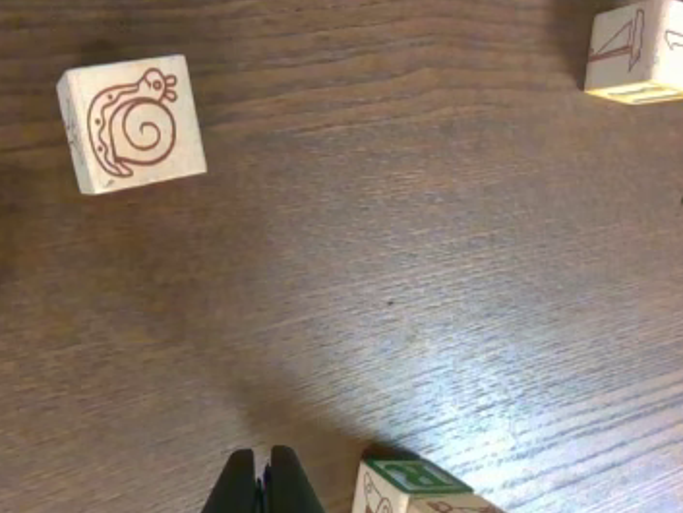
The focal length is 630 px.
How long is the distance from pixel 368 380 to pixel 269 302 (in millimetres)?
50

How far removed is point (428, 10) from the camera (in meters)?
0.229

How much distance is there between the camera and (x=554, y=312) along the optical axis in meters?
0.273

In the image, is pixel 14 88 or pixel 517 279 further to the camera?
pixel 517 279

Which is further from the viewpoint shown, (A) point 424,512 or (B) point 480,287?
(B) point 480,287

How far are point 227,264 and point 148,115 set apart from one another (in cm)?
6.2

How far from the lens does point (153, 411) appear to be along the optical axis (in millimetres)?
193

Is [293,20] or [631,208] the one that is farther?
[631,208]

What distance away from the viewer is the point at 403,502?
21.0 cm

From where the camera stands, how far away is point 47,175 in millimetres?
171

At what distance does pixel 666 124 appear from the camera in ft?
0.968

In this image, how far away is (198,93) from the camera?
191 mm

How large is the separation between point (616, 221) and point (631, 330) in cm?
5.1

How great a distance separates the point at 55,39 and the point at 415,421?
18.0 centimetres

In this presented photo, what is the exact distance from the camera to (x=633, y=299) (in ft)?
0.971

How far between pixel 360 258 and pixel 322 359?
3.8 centimetres

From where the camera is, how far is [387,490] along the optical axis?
217mm

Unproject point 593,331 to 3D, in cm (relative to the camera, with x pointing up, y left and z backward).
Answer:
(-3.3, -10.8, -28.6)

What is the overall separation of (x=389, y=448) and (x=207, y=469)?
71mm

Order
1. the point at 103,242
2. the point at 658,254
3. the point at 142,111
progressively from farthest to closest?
1. the point at 658,254
2. the point at 103,242
3. the point at 142,111

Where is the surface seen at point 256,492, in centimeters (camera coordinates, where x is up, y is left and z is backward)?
(-3.2, 1.2, -8.4)

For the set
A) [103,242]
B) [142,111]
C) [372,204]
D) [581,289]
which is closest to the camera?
[142,111]

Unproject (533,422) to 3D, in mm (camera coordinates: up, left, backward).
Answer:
(-70, -79, -274)
